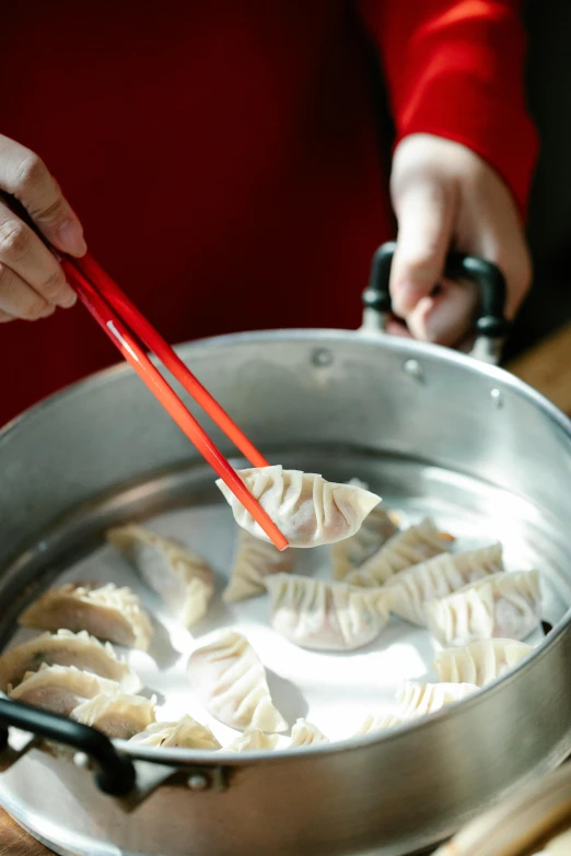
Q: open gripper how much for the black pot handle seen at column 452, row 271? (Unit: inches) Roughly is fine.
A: 3
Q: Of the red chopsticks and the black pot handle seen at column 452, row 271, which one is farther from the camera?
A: black pot handle
